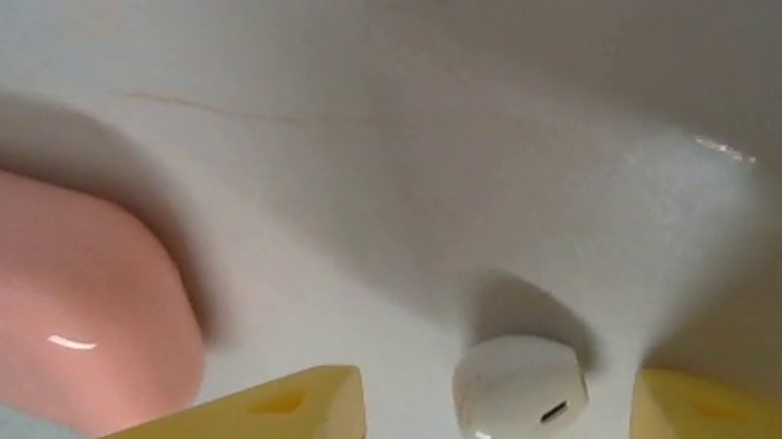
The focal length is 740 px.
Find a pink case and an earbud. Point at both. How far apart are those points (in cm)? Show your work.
Pink case: at (36, 296), depth ≈ 9.8 cm
Earbud: at (519, 385), depth ≈ 8.8 cm
Difference across the image ≈ 6.5 cm
Depth difference = 9.8 - 8.8 = 1.0 cm
Straight-line distance = √(difference across the image² + depth difference²) = √(6.5² + 1.0²) = 6.6 cm
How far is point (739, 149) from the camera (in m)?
0.07
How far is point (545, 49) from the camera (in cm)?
6.9
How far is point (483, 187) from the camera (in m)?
0.08
